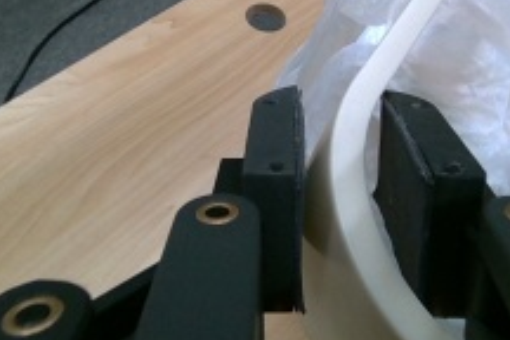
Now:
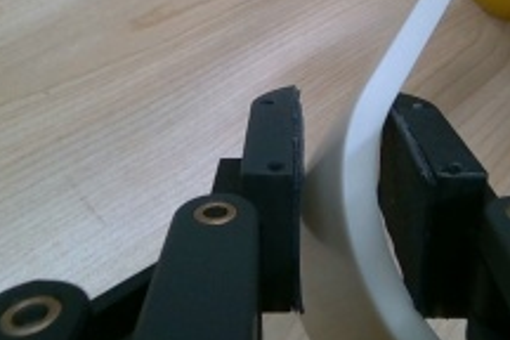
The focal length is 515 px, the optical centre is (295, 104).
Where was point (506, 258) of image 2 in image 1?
on the gripper
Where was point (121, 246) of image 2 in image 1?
out of view
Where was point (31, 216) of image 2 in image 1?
out of view
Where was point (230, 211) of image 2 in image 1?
on the gripper
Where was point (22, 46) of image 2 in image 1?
out of view
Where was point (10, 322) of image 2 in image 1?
on the gripper
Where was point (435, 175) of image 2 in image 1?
on the gripper
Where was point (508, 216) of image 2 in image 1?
on the gripper
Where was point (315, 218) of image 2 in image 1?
on the gripper
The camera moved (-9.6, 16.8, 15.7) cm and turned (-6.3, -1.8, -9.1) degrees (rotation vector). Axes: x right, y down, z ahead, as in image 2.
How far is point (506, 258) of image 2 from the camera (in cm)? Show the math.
Same point in image 1: it moves with the camera, so can't triangulate
Depth ~ 6.3 cm
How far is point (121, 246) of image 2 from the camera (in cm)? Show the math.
Same point in image 1: out of view, so can't triangulate
Depth ~ 17.6 cm
